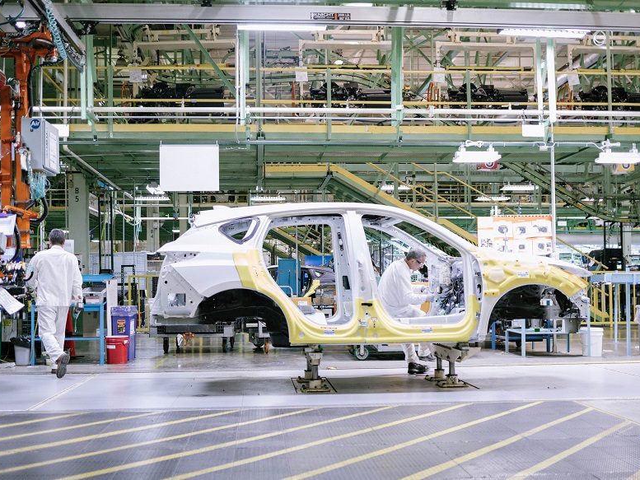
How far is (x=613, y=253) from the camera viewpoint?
68.7ft

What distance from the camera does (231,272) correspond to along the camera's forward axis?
6.67 m

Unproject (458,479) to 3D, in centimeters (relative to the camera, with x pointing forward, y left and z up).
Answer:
(400, -83, -143)

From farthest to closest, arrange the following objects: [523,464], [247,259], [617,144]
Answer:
[617,144] > [247,259] > [523,464]

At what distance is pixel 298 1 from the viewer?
958cm

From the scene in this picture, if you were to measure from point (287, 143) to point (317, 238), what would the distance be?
15.0 m

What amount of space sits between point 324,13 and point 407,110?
3.25 meters

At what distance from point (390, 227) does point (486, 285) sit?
128 cm

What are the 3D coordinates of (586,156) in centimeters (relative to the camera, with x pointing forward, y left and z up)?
(1543, -613, 192)

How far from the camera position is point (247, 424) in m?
5.54

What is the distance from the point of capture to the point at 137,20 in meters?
9.23

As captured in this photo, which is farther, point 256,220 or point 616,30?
point 616,30

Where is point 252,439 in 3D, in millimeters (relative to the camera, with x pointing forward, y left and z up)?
(5028, 507, -1494)

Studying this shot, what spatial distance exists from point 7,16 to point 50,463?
21.6 feet

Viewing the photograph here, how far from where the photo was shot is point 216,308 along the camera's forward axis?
697cm

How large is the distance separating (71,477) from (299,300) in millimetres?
6226

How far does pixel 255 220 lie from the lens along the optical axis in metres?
7.02

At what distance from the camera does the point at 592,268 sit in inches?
724

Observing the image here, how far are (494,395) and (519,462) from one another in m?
2.46

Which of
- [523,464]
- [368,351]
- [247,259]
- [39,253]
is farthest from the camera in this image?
[368,351]

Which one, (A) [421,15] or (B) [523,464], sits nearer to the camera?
(B) [523,464]

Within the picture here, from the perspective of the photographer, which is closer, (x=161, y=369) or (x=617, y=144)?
(x=161, y=369)

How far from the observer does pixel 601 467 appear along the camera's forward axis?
4.23 meters
